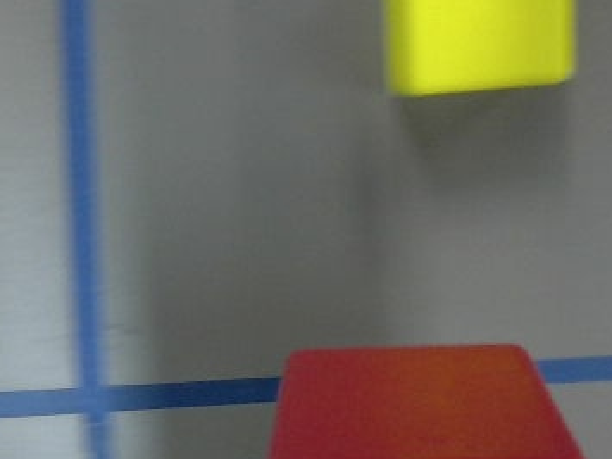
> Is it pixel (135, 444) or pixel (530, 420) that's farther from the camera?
pixel (135, 444)
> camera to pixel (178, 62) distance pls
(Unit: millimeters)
286
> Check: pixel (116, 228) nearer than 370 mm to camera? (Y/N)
Y
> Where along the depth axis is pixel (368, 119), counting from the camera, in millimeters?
291
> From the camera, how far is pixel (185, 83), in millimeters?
287
